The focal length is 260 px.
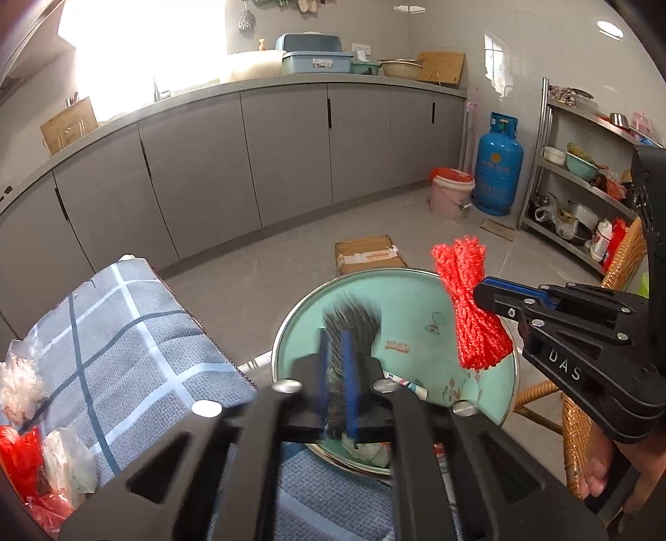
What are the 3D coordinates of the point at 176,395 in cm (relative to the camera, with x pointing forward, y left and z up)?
(16.2, 12.7, -9.9)

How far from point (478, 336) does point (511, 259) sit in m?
1.223

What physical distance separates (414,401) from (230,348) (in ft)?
2.698

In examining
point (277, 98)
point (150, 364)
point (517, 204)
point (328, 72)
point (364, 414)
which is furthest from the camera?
point (517, 204)

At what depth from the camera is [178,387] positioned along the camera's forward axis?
6.60 inches

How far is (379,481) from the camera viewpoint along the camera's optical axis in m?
0.130

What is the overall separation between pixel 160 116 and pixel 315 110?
0.667m

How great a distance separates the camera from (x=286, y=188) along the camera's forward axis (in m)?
1.146

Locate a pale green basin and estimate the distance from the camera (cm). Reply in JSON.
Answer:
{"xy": [416, 316], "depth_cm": 30.4}

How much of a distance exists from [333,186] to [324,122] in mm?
346

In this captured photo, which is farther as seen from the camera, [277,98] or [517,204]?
[517,204]

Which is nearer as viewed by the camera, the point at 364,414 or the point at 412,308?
the point at 364,414

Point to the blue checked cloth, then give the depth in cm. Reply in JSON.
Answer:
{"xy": [125, 333], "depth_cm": 20.7}

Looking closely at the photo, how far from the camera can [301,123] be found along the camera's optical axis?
3.258 feet

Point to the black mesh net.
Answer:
(354, 325)

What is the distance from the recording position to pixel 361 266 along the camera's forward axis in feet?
2.643

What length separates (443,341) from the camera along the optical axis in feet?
0.962

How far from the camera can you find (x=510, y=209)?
1.433 meters

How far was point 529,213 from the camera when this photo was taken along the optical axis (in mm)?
1196

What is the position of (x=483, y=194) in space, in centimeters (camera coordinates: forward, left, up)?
(136.8, -94.9, 49.7)

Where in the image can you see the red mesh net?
(470, 308)
